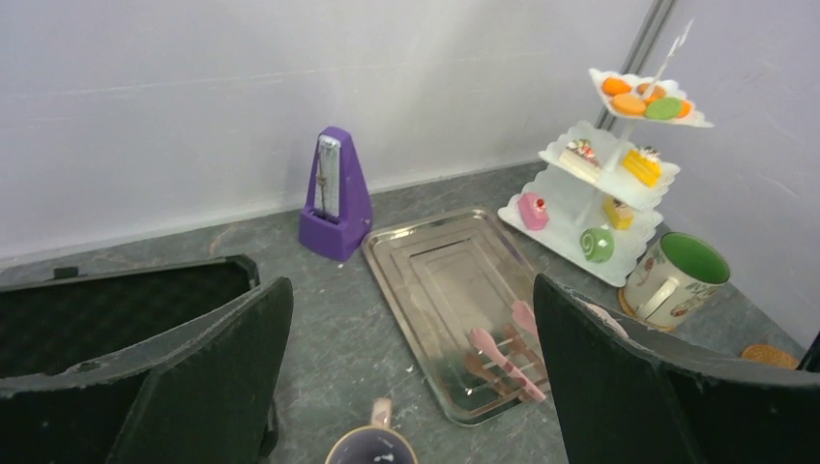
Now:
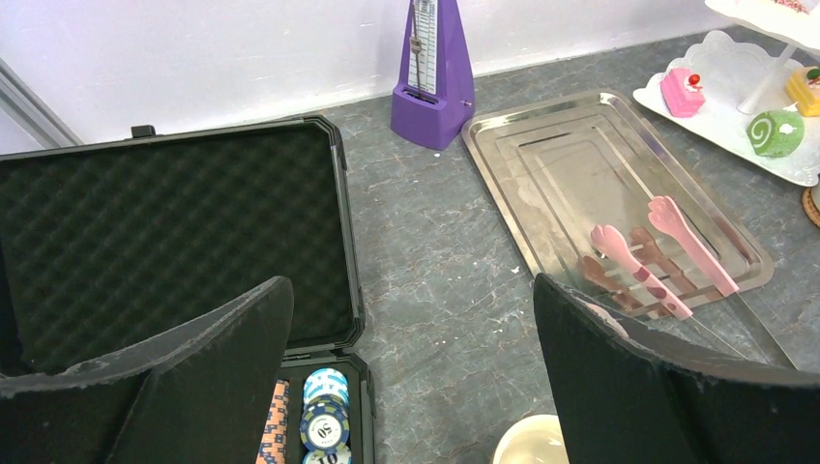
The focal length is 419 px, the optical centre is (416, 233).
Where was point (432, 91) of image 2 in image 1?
[335, 214]
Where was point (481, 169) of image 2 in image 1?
[378, 278]
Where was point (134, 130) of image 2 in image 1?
[57, 271]
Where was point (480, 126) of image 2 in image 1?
[376, 239]
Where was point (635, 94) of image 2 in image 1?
[499, 211]
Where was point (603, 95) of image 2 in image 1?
[476, 211]
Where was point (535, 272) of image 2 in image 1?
[426, 369]
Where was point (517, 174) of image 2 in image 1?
[409, 282]
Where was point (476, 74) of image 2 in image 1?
[373, 192]
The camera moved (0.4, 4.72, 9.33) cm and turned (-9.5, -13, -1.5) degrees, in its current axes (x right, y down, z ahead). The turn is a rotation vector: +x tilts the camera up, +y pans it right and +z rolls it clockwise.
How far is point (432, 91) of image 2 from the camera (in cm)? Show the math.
Same point in image 1: (335, 214)
Lens distortion: small
Corrected for the turn = (335, 214) rotated by (9.5, 13, 1.5) degrees = (432, 143)
Disparity in y = 143 − 91 = 52 px
Pixels from centre = 143 − 233 = -90 px
Depth = (focal length × move down − pixels from centre × move ahead) / disparity = (419 × 4.72 − (-90) × 9.33) / 52 = (1977.68 − (-839.7)) / 52 = 2817.38 / 52 = 54.2 cm
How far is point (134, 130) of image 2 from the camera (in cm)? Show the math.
Same point in image 1: (57, 271)
Lens distortion: small
Corrected for the turn = (57, 271) rotated by (9.5, 13, 1.5) degrees = (197, 194)
Disparity in y = 194 − 130 = 64 px
Pixels from centre = 194 − 233 = -39 px
Depth = (focal length × move down − pixels from centre × move ahead) / disparity = (419 × 4.72 − (-39) × 9.33) / 64 = (1977.68 − (-363.87)) / 64 = 2341.55 / 64 = 36.6 cm
